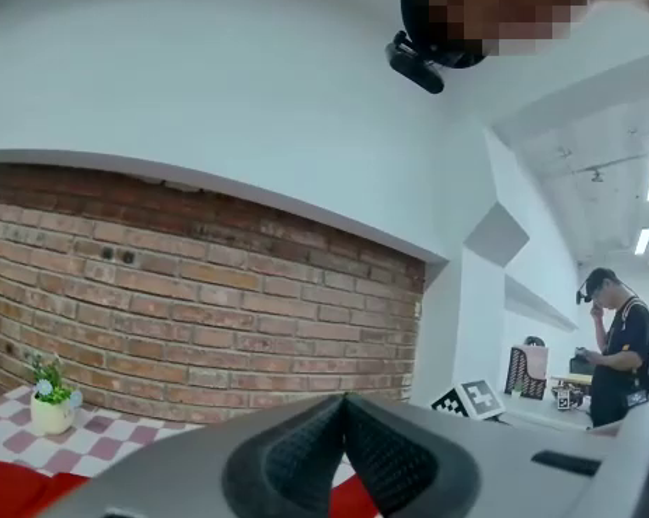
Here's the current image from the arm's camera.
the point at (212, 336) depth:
539 mm
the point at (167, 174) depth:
491 mm
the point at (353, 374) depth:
679 mm
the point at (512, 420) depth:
616 mm
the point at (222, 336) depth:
549 mm
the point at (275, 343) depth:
602 mm
